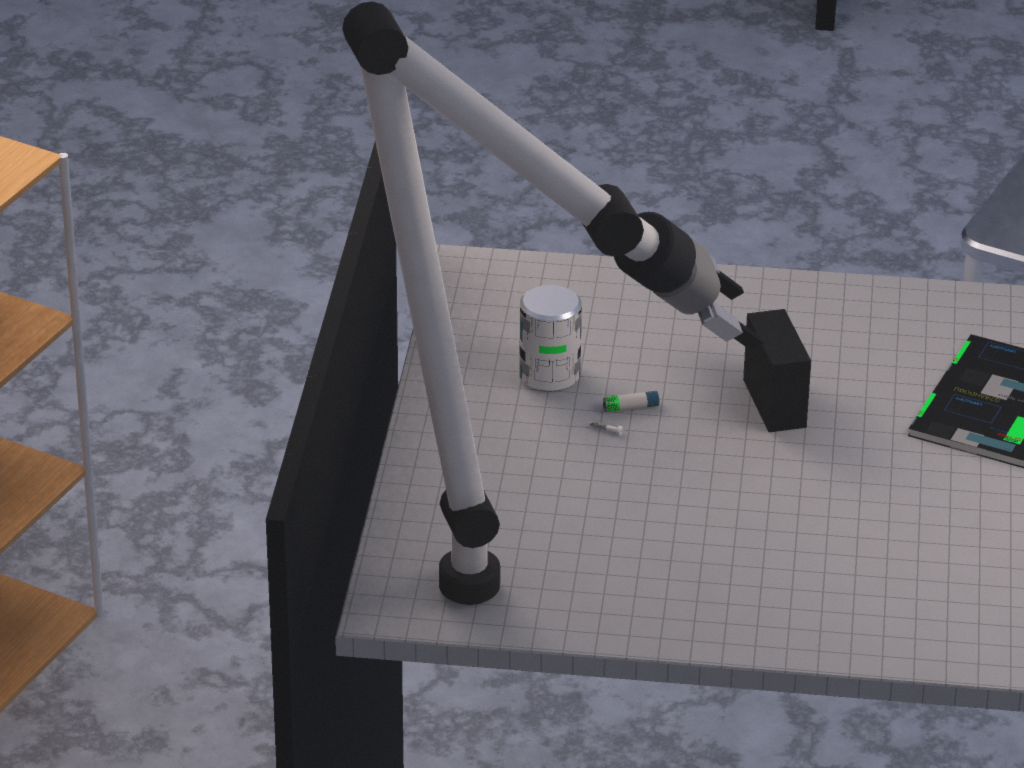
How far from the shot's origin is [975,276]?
207.88 inches

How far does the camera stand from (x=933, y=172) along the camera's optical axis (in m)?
6.279

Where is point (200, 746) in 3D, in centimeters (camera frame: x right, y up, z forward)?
(-44.9, -52.2, 498.5)

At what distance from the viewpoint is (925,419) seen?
408.7 cm

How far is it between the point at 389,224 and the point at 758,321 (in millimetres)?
528

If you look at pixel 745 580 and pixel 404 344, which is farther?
pixel 404 344

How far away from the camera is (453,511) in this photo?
3761 millimetres

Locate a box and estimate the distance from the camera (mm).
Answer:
(778, 371), 4034 mm

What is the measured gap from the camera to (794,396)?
4060mm

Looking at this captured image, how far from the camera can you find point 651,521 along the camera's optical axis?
155.19 inches

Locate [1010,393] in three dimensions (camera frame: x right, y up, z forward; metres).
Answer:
(0.595, -0.011, 4.132)

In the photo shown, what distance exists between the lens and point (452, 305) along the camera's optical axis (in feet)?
14.100

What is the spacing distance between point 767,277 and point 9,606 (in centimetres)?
146.6

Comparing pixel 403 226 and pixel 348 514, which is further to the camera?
pixel 348 514

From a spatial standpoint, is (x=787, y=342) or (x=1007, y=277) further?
(x=1007, y=277)

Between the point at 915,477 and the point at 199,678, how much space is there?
147.2 centimetres

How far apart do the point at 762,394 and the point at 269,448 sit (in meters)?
1.641

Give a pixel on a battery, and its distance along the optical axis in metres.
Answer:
(631,401), 4.108 metres

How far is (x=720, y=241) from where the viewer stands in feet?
19.968
